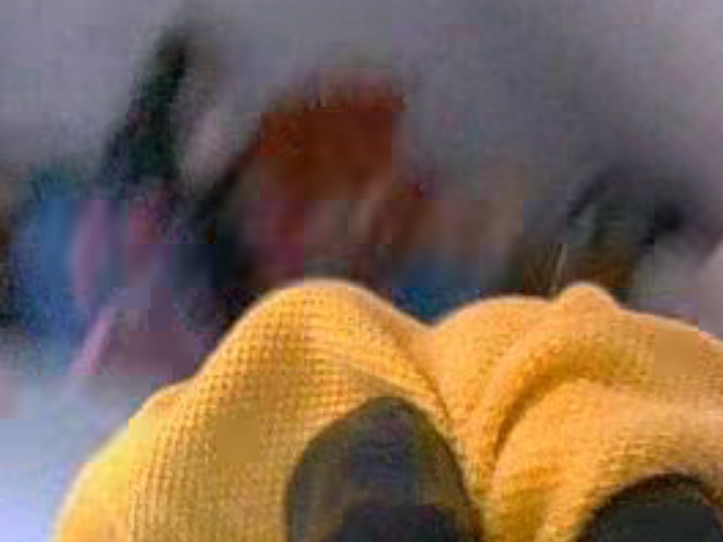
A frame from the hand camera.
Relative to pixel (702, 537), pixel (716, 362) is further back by 3.2 cm.
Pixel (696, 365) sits 9.8 cm from the camera.
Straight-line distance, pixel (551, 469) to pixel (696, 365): 2.7 cm.
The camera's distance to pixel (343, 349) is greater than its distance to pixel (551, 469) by 2.6 cm.
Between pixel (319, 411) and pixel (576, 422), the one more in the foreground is pixel (576, 422).
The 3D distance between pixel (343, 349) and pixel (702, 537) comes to 4.2 cm.
